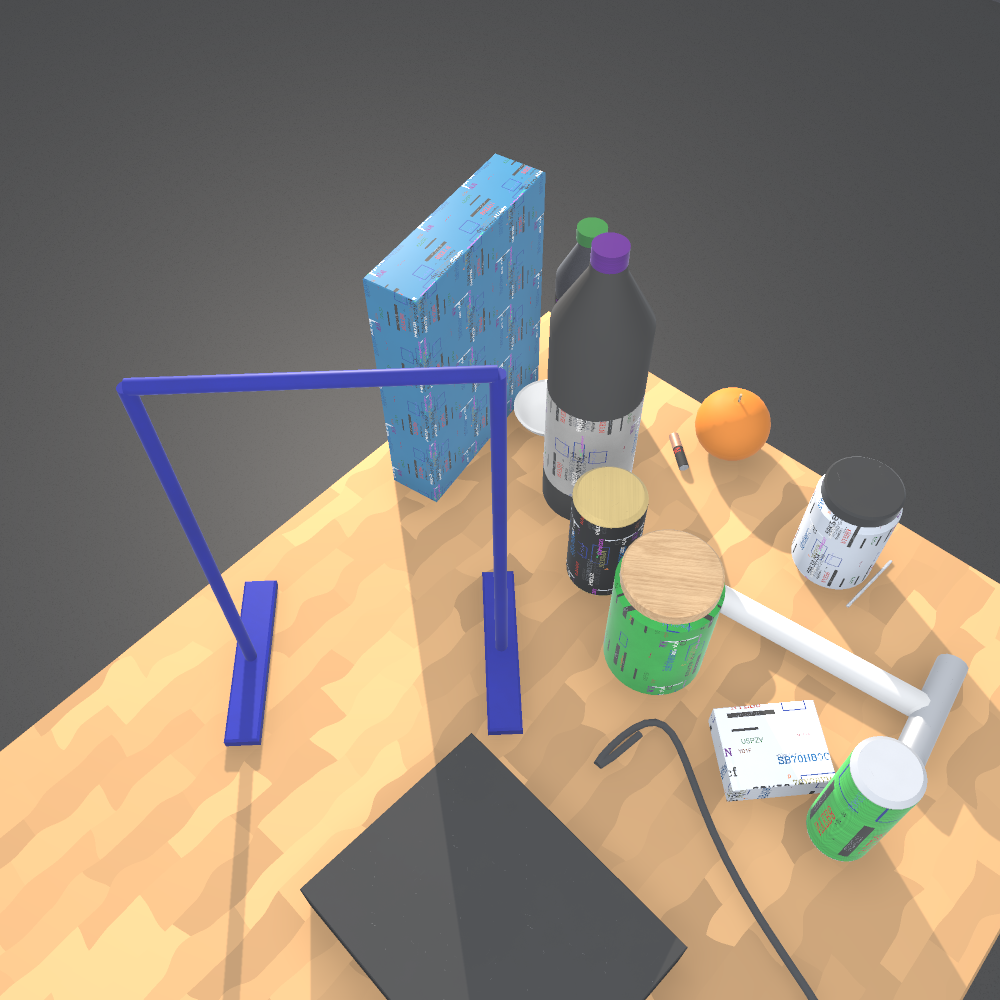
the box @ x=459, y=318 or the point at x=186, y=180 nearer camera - The box @ x=459, y=318.
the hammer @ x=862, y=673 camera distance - 33.3 in.
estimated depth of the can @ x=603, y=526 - 32.5 in.
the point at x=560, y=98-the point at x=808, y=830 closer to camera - The point at x=808, y=830.
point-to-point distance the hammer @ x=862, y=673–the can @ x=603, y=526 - 10.3 in.
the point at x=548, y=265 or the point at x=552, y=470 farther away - The point at x=548, y=265.
